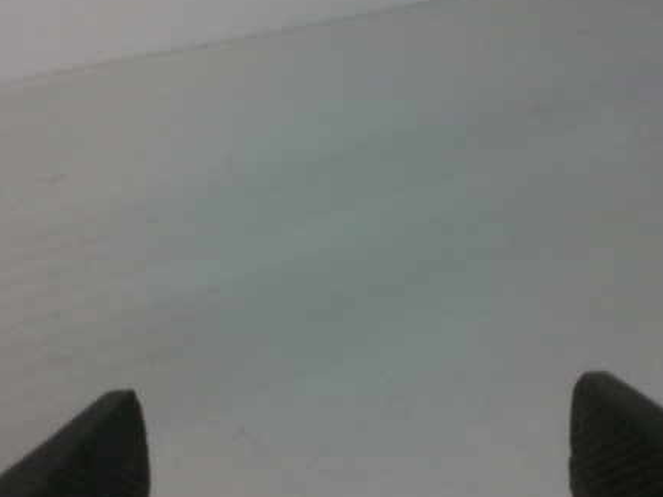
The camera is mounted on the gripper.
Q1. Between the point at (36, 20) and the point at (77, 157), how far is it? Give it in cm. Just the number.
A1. 10.4

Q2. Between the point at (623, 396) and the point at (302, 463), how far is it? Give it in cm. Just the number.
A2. 27.3

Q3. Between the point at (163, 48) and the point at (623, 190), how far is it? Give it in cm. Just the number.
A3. 37.9

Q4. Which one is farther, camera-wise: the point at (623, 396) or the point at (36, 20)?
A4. point at (36, 20)

